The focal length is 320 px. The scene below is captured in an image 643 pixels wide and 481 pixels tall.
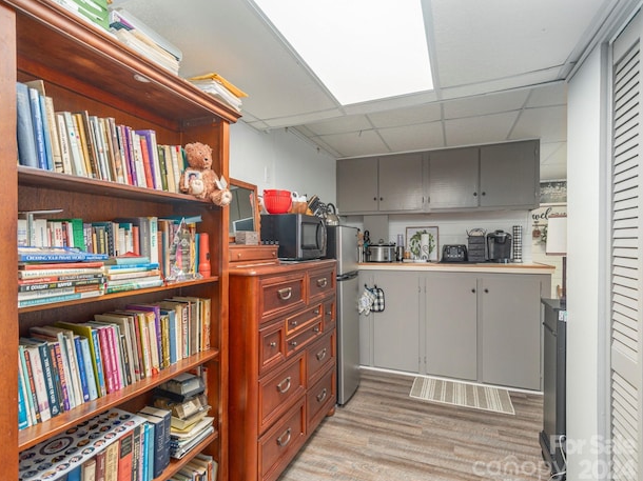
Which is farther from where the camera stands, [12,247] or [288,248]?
[288,248]

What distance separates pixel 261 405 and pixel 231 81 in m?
1.77

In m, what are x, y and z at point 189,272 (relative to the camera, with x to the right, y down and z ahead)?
(-0.58, 0.14, 1.40)

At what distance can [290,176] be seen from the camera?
2.98m

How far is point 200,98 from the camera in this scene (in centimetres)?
134

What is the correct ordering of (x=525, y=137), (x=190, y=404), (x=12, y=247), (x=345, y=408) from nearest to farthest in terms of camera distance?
(x=12, y=247) → (x=190, y=404) → (x=345, y=408) → (x=525, y=137)

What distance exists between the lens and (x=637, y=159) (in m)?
1.15

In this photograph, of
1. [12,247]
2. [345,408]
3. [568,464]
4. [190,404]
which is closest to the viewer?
[12,247]

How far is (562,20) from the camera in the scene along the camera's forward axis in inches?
51.3

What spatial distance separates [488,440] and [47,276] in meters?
2.66

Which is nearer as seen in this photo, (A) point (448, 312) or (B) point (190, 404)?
(B) point (190, 404)

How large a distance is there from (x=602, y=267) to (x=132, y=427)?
75.7 inches

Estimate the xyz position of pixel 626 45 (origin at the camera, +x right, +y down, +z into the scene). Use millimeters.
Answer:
(1144, -731, 1216)

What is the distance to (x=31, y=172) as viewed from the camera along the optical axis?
2.70 feet

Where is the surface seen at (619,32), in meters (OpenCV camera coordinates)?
(1.17, -0.82, 1.27)

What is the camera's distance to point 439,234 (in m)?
3.85

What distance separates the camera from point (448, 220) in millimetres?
3810

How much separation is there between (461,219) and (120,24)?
140 inches

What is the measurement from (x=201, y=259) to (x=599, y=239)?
1709 mm

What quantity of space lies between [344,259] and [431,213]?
1.52 m

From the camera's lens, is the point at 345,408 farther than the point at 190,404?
Yes

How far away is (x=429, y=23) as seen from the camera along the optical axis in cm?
135

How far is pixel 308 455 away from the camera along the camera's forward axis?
6.70ft
